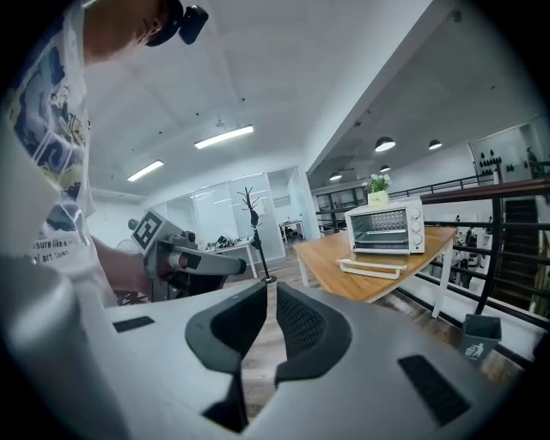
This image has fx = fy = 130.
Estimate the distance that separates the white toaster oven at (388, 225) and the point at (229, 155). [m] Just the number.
3.983
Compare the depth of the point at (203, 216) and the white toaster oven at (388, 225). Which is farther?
point at (203, 216)
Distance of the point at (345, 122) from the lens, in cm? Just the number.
146.3
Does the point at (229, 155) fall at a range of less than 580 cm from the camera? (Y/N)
Y
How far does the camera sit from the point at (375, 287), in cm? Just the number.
41.1
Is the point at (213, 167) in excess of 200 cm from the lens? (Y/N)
Y
